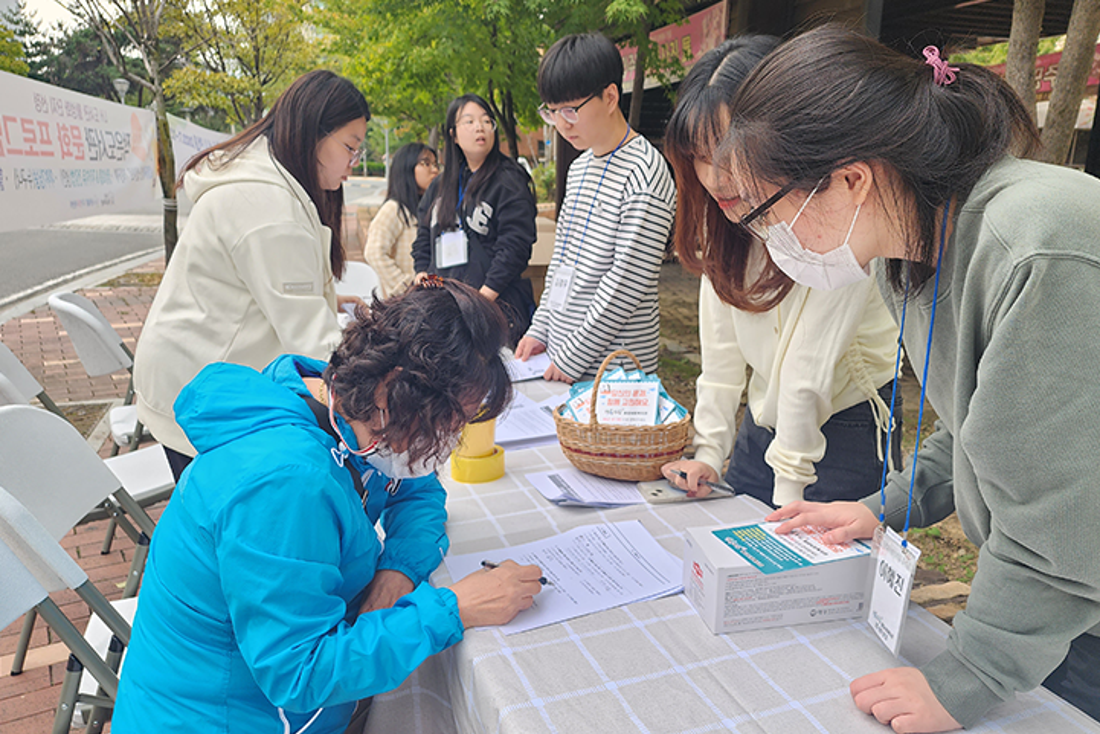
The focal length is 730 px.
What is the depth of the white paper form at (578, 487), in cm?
161.8
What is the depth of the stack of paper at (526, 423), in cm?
202.1
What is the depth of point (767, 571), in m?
1.110
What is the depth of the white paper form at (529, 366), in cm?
258.0
